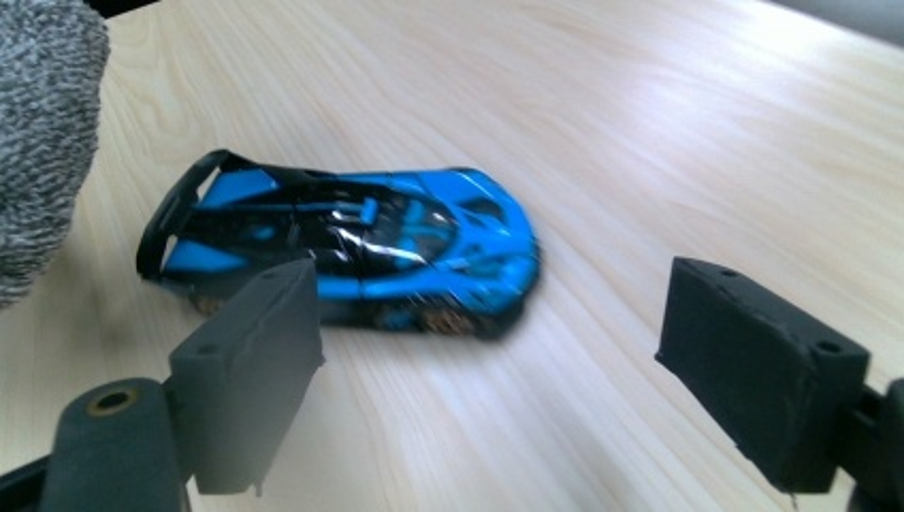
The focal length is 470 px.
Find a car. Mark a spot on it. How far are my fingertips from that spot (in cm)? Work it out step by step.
Where the fingertips would meet: at (488, 282), depth ≈ 11.2 cm
Car: at (416, 237), depth ≈ 17.2 cm
Forward = object depth - fingertip depth = 17.2 - 11.2 = 6.0 cm
Right of the fingertips ≈ -2.2 cm
Down from the fingertips ≈ -1.3 cm
Distance = √(forward² + right² + down²) = √(6.0² + (-2.2)² + (-1.3)²) = 6.5 cm
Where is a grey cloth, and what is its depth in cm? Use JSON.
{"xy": [54, 45], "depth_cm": 11.4}
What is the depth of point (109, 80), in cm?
32.0
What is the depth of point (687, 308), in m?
0.09
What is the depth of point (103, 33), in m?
0.12
